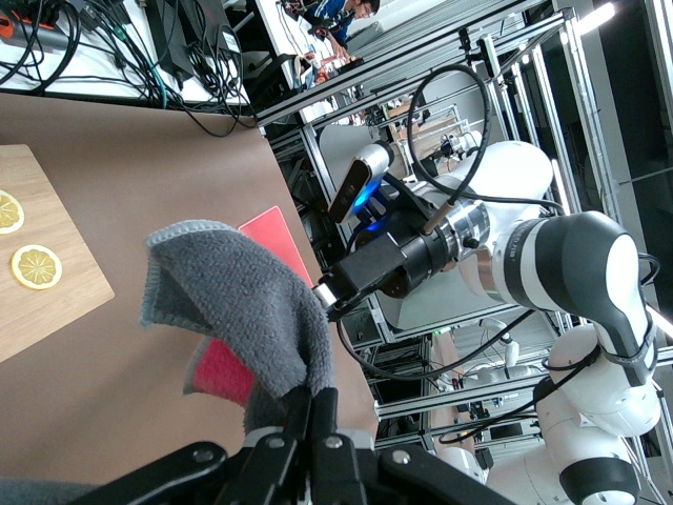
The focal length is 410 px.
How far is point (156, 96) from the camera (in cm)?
92.0
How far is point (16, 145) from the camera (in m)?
0.56
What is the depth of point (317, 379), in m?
0.16
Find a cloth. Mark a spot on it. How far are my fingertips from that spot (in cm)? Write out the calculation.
Where the fingertips would meet: at (314, 410), depth ≈ 16.4 cm
Cloth: at (216, 284), depth ≈ 15.4 cm
Ahead = object depth − fingertip depth = 15.4 − 16.4 = -1.0 cm
Right of the fingertips ≈ -3.7 cm
Down from the fingertips ≈ -5.2 cm
Straight-line distance = √(ahead² + right² + down²) = √((-1.0)² + (-3.7)² + (-5.2)²) = 6.5 cm
